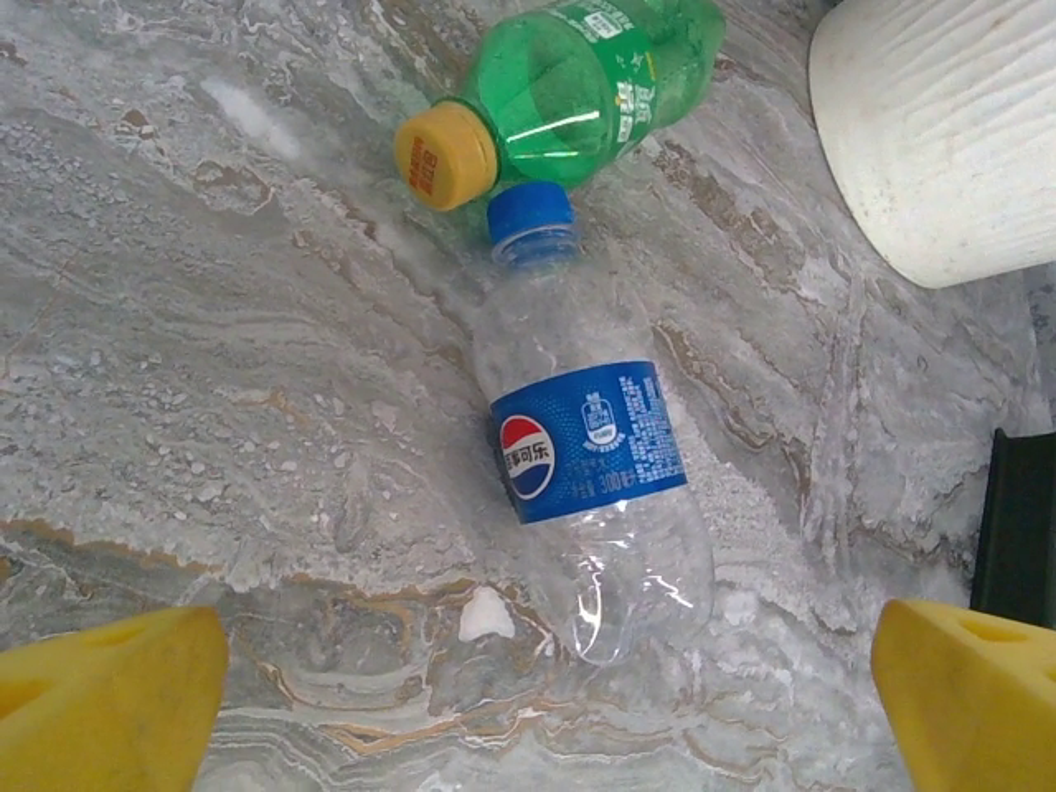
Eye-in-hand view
Input: Is the width of the yellow screw cap located at (446, 147) greater than 20 mm?
[A] Yes
[B] No
Output: [A] Yes
Input: Hey, the place where the green bottle located at (573, 78) is: how would the yellow screw cap located at (446, 147) have to move to get there, in the camera's left/right, up/down and forward/back?
[A] left: 39 mm, up: 30 mm and forward: 17 mm
[B] right: 39 mm, down: 30 mm and forward: 17 mm
[C] left: 39 mm, down: 30 mm and forward: 17 mm
[D] right: 39 mm, up: 30 mm and forward: 17 mm
Output: [D] right: 39 mm, up: 30 mm and forward: 17 mm
